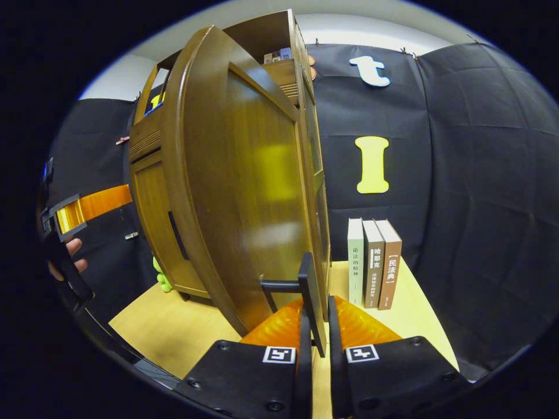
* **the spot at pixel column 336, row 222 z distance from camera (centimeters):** 89.2
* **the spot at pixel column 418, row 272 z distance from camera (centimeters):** 86.4
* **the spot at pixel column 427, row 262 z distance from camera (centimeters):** 78.9
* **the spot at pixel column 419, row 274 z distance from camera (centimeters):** 85.2
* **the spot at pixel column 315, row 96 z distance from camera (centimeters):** 73.9
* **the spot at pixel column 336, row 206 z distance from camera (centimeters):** 87.0
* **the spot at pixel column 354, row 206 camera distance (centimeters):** 85.3
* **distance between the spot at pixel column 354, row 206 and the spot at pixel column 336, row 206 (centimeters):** 9.0
